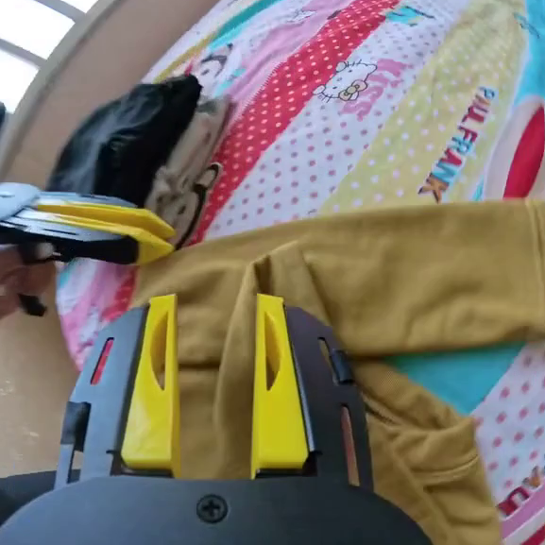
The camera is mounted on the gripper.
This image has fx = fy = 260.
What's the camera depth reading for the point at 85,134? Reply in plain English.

The point at 85,134 has a depth from the camera of 34.6 centimeters.

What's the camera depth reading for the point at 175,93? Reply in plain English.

The point at 175,93 has a depth from the camera of 31.3 centimeters.

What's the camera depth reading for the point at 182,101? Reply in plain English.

The point at 182,101 has a depth from the camera of 31.3 centimeters.

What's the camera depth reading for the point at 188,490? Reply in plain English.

The point at 188,490 has a depth from the camera of 4.0 centimeters.

